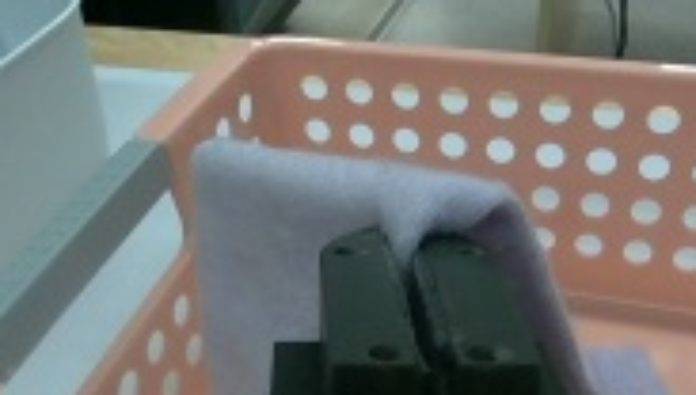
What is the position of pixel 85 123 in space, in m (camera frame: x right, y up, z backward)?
(-0.105, 0.029, -0.333)

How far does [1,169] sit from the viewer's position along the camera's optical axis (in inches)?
11.28

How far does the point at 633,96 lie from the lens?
23.6cm

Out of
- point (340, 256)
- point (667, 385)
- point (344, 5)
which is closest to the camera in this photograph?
point (340, 256)

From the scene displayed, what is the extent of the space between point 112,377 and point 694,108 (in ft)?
0.564

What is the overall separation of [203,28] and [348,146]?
1.356m

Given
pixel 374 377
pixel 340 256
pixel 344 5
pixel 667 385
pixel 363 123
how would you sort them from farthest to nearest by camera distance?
pixel 344 5 → pixel 363 123 → pixel 667 385 → pixel 340 256 → pixel 374 377

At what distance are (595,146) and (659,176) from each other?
0.021 meters

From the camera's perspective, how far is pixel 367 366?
0.249 ft

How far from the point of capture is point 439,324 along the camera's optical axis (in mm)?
84

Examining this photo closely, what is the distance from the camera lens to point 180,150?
0.228 m

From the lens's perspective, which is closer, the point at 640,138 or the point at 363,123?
the point at 640,138

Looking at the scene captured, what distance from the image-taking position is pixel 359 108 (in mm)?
266

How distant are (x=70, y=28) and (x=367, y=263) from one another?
0.832ft

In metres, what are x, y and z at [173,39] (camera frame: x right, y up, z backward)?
(-0.107, 0.096, -0.514)

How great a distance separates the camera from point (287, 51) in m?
0.263

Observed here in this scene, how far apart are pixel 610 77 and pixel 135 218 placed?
136mm

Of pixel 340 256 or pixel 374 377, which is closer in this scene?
pixel 374 377

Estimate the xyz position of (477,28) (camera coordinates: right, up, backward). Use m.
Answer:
(0.302, 0.393, -1.978)

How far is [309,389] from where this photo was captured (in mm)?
85

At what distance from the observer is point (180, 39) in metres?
0.513

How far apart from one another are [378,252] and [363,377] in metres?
0.025

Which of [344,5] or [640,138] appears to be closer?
[640,138]
